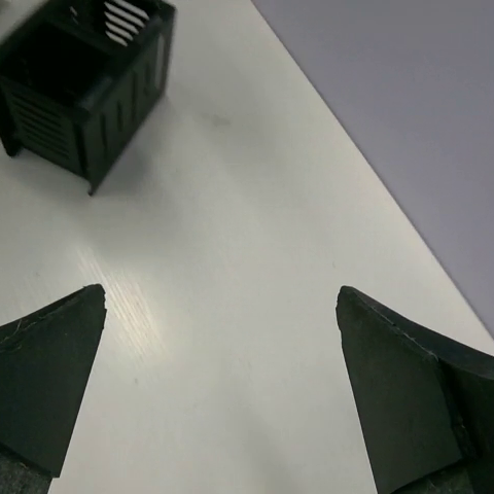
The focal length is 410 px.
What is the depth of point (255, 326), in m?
0.452
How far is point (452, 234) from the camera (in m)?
0.517
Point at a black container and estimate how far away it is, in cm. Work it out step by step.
Position in the image: (73, 82)
Edge pixels: (17, 29), (145, 118)
Size in the image = √((145 − 17)² + (118 − 29)²) = 156 px
True size ≈ 16.3 cm
Distance = focal length × true size / size in the image = 410 × 16.3 / 156 = 42.8 cm
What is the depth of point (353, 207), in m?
0.547
